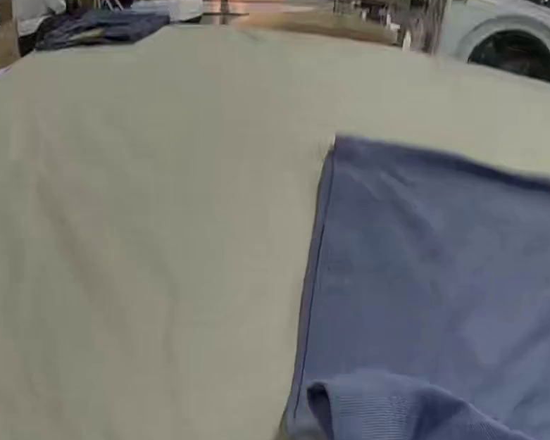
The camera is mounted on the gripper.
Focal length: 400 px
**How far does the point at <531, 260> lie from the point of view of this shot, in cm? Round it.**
29 cm

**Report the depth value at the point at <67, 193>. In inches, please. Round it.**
14 in

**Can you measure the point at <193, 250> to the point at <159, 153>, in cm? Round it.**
16 cm

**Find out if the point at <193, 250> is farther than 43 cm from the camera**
nope

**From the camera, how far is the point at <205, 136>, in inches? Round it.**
18 in

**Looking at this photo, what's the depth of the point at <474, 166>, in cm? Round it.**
38 cm

